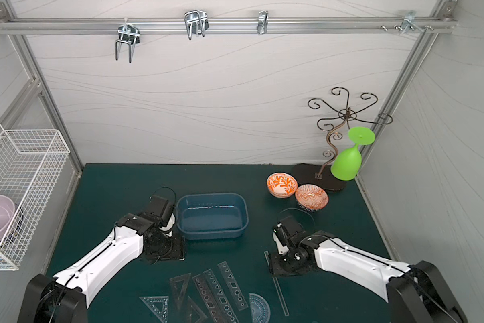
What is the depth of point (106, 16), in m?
0.820
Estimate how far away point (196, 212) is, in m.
1.083
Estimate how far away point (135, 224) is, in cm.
62.2
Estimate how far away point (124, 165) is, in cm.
123.2
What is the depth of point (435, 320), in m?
0.454
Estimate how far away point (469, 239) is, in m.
0.750
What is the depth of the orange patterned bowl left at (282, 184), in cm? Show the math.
Physical size ≈ 11.6 cm
Edges: (266, 184), (297, 184)
Size in pixels = 297 − 266 = 31 px
Focal length ≈ 290 px
Distance = focal length × physical size / size in pixels = 290 × 11.6 / 31 = 108.5 cm
